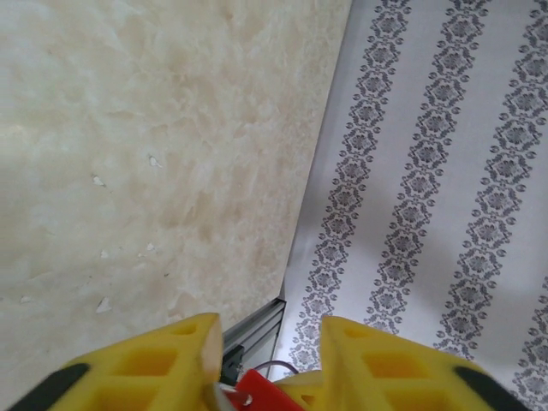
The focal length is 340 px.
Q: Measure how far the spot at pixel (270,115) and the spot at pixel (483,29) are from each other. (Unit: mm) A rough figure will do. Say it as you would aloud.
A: four hundred seventy-eight millimetres
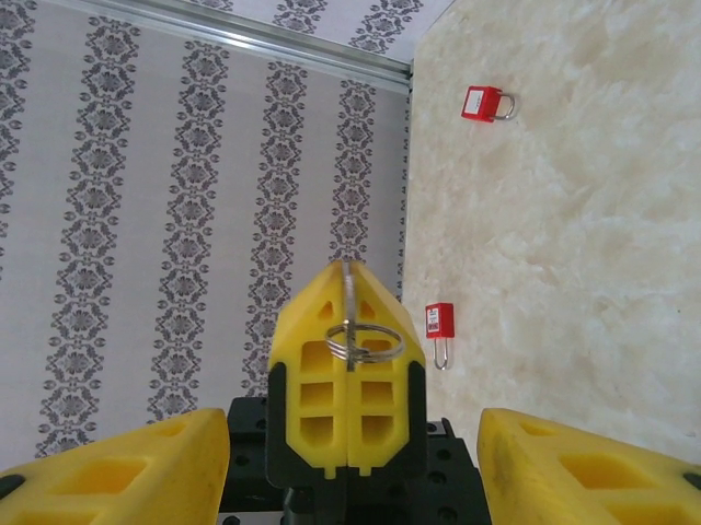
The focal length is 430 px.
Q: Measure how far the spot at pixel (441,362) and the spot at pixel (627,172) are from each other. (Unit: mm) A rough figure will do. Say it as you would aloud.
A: three hundred twenty-six millimetres
